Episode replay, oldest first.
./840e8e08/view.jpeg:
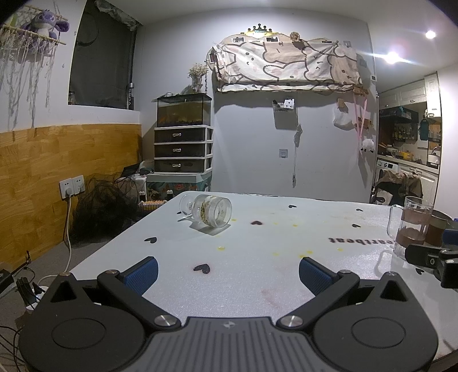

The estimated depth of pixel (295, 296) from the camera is 0.288 meters.
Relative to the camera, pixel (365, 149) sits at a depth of 1.160 meters.
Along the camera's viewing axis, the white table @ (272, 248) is 0.429 meters out.
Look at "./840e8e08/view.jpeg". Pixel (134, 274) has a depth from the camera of 0.105 meters.
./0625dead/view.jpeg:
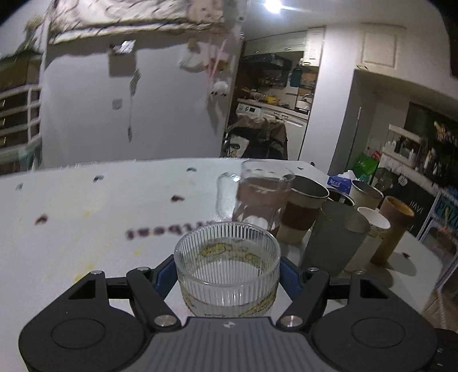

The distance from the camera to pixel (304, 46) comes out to 1.773 meters.
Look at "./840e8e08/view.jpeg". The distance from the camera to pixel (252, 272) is 0.352 meters.
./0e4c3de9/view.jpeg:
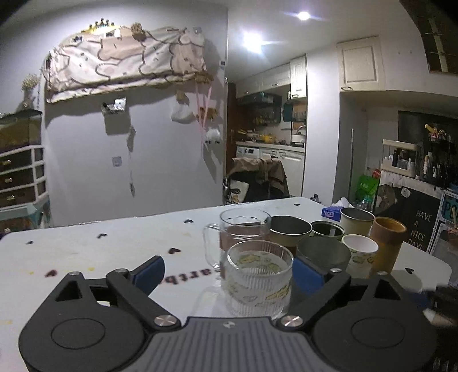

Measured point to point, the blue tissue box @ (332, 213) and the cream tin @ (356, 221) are 0.178 meters apart.
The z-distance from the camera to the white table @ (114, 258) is 0.414 meters.
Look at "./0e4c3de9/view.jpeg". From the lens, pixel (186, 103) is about 1.136 meters away.
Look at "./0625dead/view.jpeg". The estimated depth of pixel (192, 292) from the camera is 0.114 meters.
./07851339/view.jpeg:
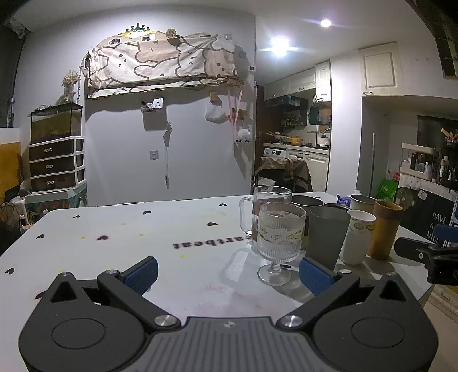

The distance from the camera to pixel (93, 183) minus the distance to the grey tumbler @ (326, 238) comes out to 0.848 meters.
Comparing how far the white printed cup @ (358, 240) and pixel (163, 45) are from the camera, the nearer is the white printed cup @ (358, 240).
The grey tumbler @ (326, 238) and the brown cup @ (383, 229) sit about 0.171 meters from each other.
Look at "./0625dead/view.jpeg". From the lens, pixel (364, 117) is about 1.627 meters away.
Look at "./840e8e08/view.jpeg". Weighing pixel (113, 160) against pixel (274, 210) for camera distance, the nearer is pixel (274, 210).
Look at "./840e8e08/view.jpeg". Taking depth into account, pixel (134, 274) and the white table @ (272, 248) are 0.356 meters apart.
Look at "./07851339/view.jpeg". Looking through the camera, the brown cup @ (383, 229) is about 0.364 meters away.
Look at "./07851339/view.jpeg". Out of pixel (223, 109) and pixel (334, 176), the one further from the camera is pixel (334, 176).
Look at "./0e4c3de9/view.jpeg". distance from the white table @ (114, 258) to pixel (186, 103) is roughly 1.026 meters
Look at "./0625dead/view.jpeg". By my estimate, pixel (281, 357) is 0.044 meters from the camera.
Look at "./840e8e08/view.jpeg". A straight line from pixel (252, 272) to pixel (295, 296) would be 0.089 meters long.
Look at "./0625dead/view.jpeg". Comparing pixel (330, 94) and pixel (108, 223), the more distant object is pixel (330, 94).
